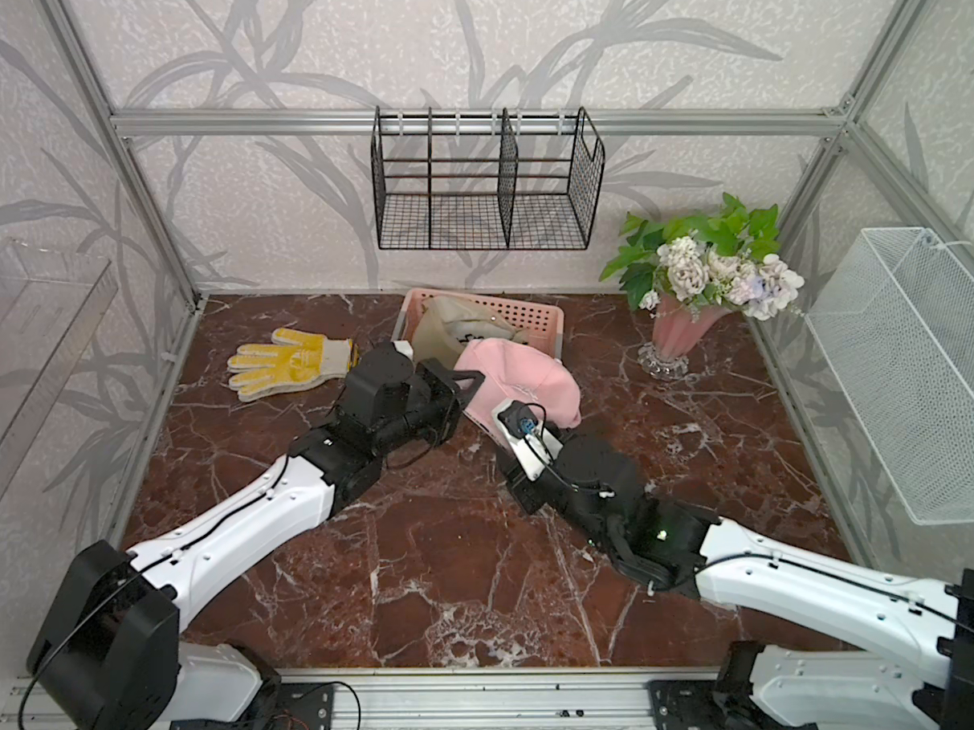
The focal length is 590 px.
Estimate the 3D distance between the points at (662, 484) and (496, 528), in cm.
28.5
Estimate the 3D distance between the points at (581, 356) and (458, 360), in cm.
39.7
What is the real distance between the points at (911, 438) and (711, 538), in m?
0.638
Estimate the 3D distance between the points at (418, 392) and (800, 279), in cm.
58.5
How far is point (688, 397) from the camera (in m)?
1.071
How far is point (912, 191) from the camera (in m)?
0.836
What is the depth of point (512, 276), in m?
1.254
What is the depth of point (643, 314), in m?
0.911
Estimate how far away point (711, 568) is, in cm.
52.3
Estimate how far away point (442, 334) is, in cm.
104.0
